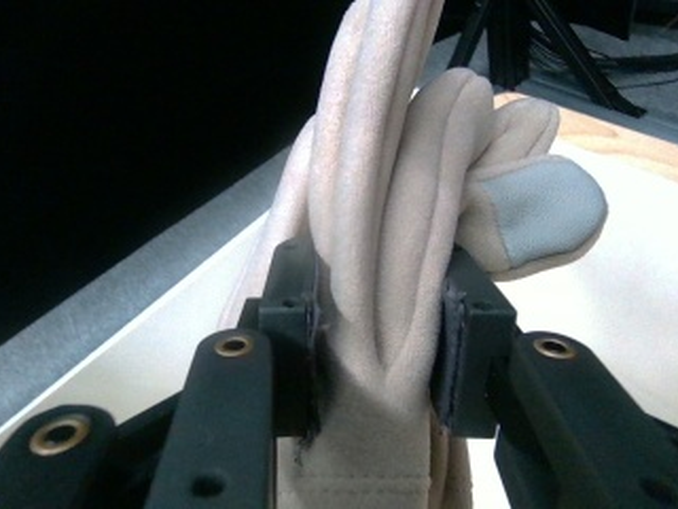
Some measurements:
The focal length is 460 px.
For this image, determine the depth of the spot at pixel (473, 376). Approximately 7.7 cm.
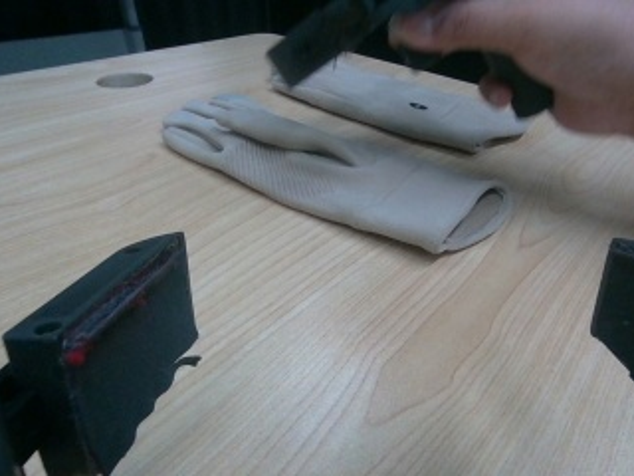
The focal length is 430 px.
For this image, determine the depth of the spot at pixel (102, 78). Approximately 43.2 cm.
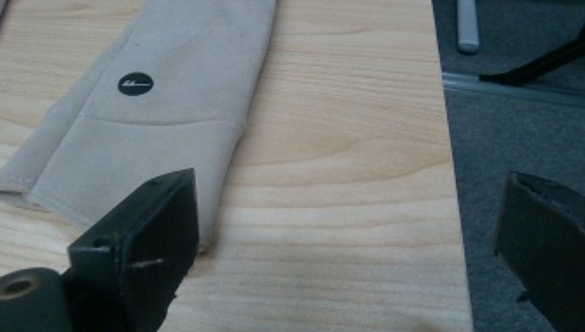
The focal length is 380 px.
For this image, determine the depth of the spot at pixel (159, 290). Approximately 7.6 cm.
